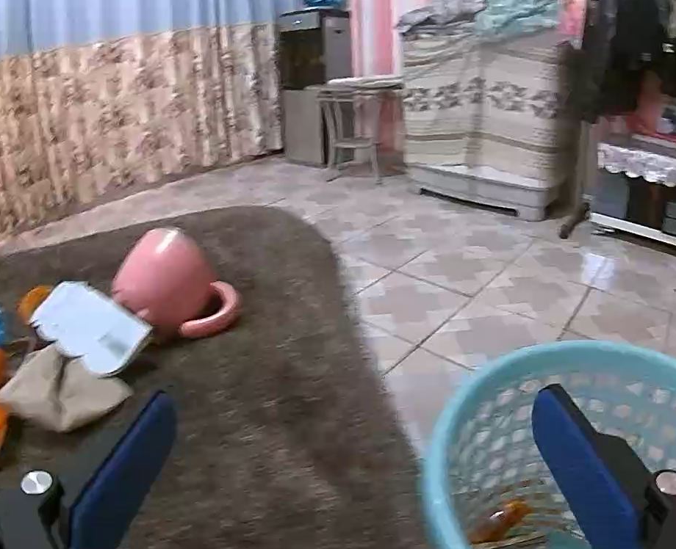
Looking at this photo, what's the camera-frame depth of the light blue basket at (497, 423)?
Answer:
30.9 cm.
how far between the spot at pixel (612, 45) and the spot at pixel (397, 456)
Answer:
168.4 cm.
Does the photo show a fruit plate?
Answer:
Nope.
